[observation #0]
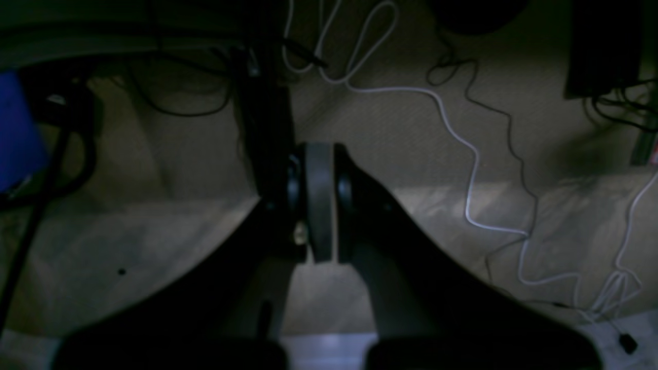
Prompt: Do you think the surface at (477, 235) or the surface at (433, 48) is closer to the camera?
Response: the surface at (433, 48)

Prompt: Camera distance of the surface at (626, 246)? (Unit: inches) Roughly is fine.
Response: 36 inches

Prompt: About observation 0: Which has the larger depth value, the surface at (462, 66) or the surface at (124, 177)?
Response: the surface at (124, 177)

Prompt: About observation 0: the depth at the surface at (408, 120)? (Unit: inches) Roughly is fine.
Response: 27 inches

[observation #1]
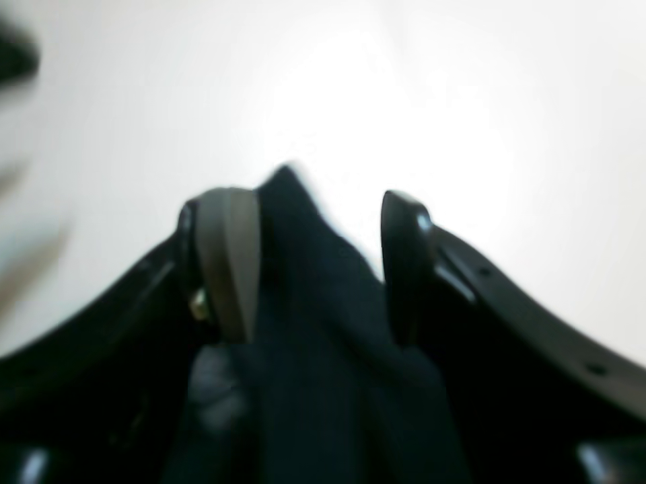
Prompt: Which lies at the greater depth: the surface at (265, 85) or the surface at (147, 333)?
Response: the surface at (265, 85)

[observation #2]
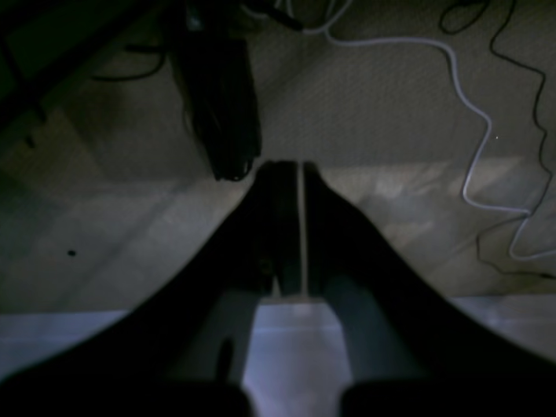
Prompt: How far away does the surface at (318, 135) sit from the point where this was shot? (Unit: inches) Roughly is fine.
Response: 26 inches

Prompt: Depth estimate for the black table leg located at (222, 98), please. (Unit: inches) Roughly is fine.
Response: 22 inches

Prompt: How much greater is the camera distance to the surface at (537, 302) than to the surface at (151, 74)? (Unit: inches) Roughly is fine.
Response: 21 inches

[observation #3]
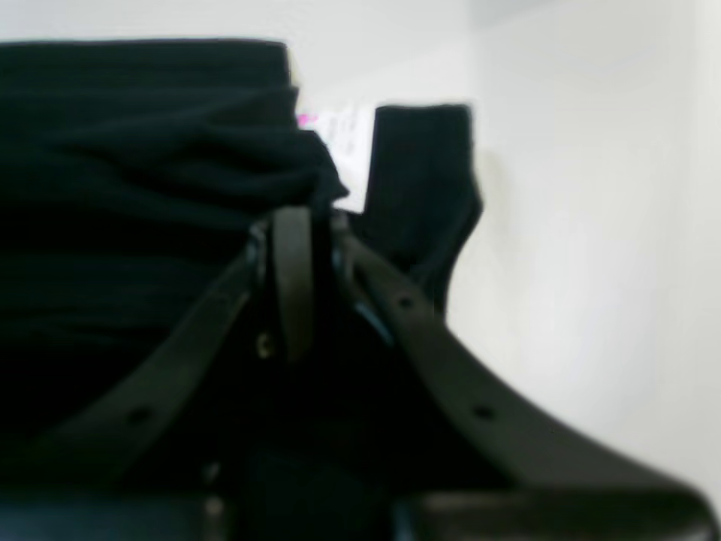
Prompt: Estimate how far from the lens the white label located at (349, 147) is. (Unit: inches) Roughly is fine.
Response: 6 inches

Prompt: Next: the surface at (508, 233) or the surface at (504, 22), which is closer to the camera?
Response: the surface at (508, 233)

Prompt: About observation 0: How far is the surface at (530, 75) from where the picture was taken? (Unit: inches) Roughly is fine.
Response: 26 inches

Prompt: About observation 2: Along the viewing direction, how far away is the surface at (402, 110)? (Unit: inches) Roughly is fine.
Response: 24 inches

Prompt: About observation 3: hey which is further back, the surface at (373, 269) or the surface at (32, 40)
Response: the surface at (32, 40)

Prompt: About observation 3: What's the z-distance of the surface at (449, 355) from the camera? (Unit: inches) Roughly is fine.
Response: 3 inches

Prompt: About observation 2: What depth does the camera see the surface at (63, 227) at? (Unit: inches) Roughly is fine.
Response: 34 inches

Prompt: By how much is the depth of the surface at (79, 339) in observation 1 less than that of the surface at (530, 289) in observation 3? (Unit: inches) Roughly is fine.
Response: 5 inches

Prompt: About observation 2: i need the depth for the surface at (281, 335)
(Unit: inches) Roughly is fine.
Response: 47 inches

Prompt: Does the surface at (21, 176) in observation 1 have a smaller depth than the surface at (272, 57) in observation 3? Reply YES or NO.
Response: NO

